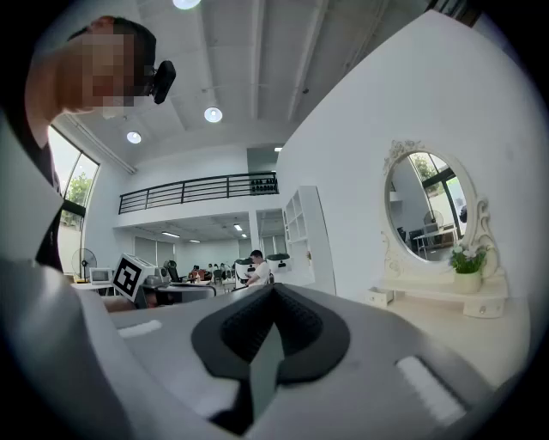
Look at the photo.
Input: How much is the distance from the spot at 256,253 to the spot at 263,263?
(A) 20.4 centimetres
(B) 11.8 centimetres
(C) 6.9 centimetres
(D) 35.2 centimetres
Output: (A) 20.4 centimetres
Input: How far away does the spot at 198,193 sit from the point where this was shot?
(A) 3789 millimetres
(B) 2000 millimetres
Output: (A) 3789 millimetres
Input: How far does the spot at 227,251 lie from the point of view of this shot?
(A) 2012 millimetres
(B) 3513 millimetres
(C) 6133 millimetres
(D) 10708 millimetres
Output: (C) 6133 millimetres
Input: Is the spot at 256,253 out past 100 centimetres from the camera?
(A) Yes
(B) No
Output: (A) Yes
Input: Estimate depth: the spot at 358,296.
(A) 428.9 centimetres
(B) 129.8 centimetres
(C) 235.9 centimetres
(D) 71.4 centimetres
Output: (D) 71.4 centimetres
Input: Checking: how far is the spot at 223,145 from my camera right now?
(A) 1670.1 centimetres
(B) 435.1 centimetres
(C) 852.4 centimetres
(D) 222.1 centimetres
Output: (B) 435.1 centimetres
